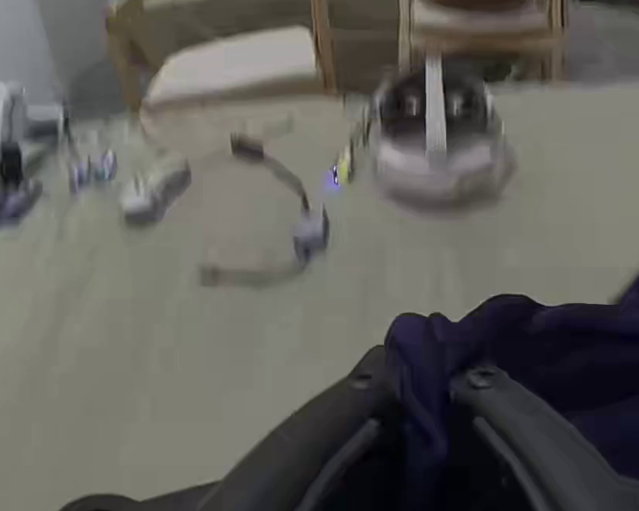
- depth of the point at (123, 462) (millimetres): 384
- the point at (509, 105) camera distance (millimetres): 721
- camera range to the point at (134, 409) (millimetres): 424
